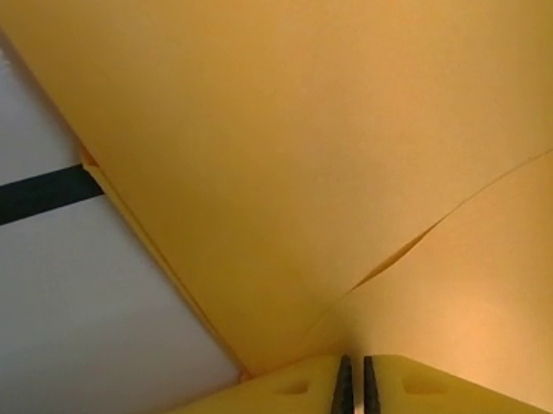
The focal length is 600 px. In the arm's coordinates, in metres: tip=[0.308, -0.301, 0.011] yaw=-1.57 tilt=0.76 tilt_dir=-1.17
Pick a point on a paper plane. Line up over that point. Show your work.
Paper plane: at (366, 69)
Going straight down, the gripper lands at: (355, 380)
Offset right in the picture ≈ -0.001 m
Offset up in the picture ≈ 0.048 m
Picture right, in the arm's axes = (cos(yaw), sin(yaw)) = (cos(-1.57), sin(-1.57)) = (0.001, -1.000)
Picture up, in the arm's axes = (-sin(yaw), cos(yaw)) = (1.000, 0.001)
Move = offset right × picture right + offset up × picture up = -0.001 × (0.001, -1.000) + 0.048 × (1.000, 0.001) = (0.048, 0.001) m
Goal = tip + move = (0.308, -0.301) + (0.048, 0.001) = (0.356, -0.300) m
Distance to move = √(0.048² + 0.001²) = 0.048 m
Already lined up (within 0.02 m)? 0.048 ≥ 0.02, so no
